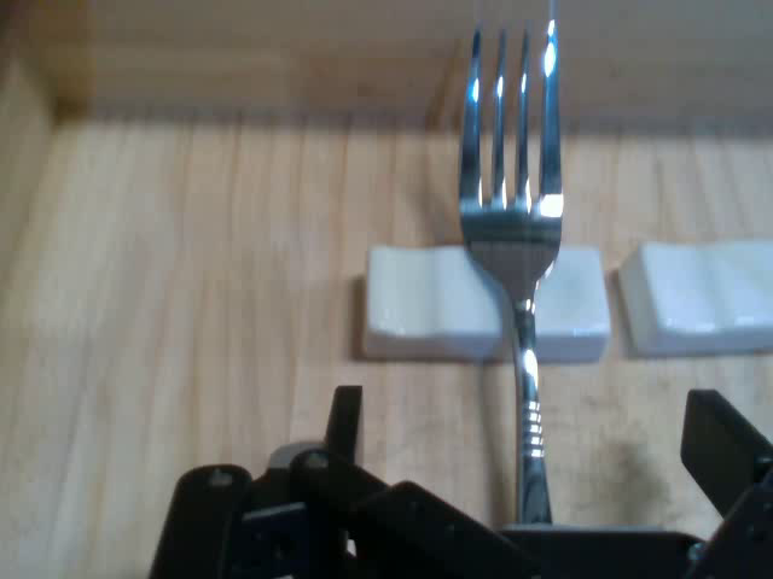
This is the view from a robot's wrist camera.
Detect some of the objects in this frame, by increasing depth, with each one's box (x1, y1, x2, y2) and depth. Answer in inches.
white ceramic cutlery rest: [364, 246, 610, 362]; 8.6 in
white ceramic cutlery rest: [620, 240, 773, 356]; 8.8 in
silver metal fork: [459, 19, 563, 524]; 8.8 in

